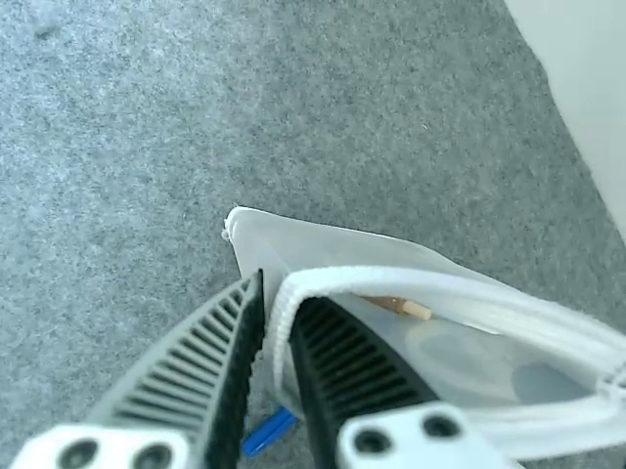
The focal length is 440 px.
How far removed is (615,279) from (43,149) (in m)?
0.452

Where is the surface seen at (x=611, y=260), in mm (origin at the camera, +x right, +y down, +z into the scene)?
(264, 18, 390)

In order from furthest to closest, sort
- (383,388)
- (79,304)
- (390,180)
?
(390,180) → (79,304) → (383,388)

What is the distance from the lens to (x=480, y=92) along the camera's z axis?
1.185ft

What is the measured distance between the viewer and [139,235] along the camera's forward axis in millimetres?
270

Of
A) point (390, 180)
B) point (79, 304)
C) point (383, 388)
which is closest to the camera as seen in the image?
point (383, 388)

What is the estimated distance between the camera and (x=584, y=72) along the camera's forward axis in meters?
0.382

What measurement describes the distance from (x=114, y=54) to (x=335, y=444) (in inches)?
10.87

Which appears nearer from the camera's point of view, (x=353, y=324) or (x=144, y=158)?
(x=353, y=324)

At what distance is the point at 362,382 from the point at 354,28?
0.304 meters

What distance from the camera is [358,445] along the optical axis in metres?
0.074

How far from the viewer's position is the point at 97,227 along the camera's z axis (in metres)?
0.263

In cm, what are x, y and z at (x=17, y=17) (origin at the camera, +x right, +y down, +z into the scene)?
(-17.3, -13.1, 25.8)

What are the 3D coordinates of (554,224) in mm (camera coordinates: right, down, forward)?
(203, -13, 371)

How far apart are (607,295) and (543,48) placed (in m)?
0.224

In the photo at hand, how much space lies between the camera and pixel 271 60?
0.304 m

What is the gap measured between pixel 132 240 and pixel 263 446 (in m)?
0.152

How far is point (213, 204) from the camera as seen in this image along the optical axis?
0.284m

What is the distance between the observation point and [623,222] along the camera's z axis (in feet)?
1.298

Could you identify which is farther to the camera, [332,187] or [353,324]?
[332,187]

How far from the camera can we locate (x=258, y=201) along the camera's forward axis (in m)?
0.293

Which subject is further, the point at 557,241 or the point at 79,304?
the point at 557,241
